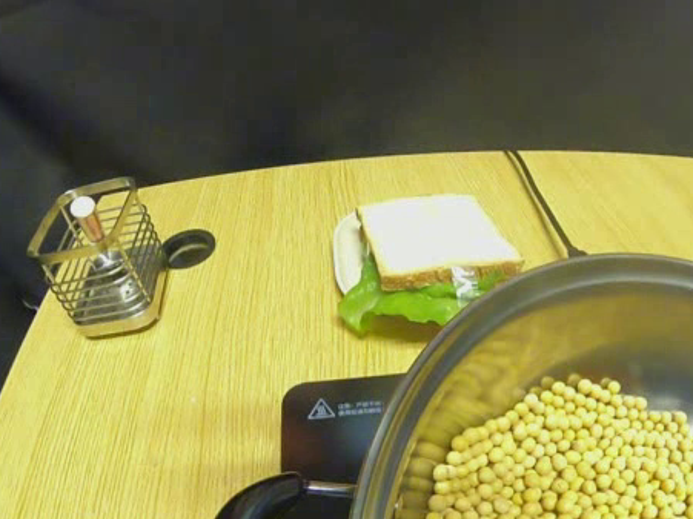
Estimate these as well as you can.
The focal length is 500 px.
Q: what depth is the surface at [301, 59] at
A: Its depth is about 0.504 m.
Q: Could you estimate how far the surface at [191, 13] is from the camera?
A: Looks like 0.452 m.
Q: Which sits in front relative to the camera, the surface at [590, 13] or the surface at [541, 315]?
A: The surface at [541, 315] is closer to the camera.
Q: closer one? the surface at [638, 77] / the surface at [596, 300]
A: Looks like the surface at [596, 300].
